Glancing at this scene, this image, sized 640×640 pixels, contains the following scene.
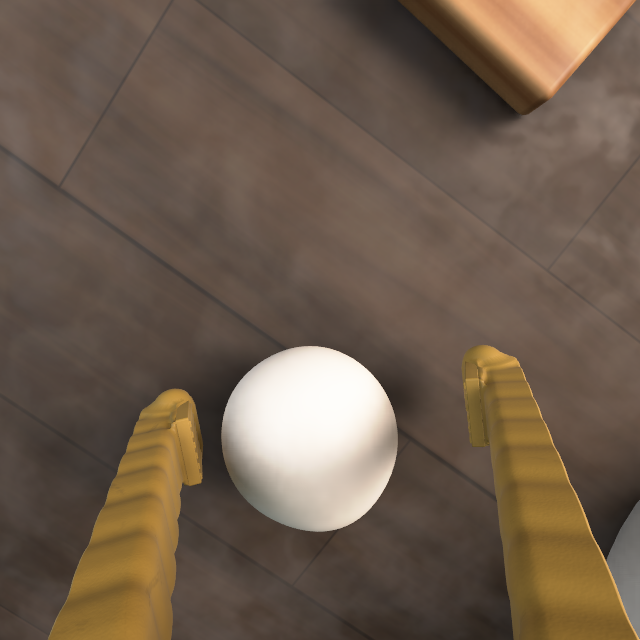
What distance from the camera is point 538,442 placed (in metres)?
0.127

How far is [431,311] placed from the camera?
25.2 cm

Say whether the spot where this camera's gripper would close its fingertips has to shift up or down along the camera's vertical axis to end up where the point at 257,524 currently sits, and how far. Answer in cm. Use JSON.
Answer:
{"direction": "down", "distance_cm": 8.9}

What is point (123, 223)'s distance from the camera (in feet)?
0.812

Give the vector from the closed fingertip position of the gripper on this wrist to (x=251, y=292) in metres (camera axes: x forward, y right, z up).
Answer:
(0.023, -0.046, 0.061)

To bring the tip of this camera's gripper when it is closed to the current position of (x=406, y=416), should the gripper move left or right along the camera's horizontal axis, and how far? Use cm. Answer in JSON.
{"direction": "right", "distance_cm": 4.9}

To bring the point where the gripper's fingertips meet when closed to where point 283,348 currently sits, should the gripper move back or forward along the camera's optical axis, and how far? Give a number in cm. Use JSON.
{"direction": "forward", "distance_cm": 2.8}

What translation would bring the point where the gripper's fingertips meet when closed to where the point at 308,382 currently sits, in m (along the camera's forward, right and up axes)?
(-0.041, -0.010, 0.017)

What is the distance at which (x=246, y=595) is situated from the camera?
0.928 feet

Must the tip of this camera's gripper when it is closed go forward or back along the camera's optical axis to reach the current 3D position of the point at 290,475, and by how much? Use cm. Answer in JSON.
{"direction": "back", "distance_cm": 5.6}

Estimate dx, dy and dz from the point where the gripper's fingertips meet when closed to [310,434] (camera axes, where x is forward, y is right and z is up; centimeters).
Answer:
(-5.4, -0.9, -0.3)

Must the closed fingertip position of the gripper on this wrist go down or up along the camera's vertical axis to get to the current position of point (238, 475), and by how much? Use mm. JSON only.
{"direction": "down", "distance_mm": 25}

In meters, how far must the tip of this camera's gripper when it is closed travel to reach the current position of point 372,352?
0.046

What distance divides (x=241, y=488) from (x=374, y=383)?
0.079 m

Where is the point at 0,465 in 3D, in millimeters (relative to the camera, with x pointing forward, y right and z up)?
(272, -206, -94)

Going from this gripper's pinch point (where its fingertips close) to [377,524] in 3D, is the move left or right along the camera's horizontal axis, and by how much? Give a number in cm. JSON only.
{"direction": "right", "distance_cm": 3.2}

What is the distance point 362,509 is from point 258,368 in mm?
80

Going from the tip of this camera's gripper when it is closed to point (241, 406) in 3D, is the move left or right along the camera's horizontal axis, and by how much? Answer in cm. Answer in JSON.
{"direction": "left", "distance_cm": 4.1}

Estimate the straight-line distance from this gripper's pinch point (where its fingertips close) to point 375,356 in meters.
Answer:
0.046

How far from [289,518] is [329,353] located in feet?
0.251
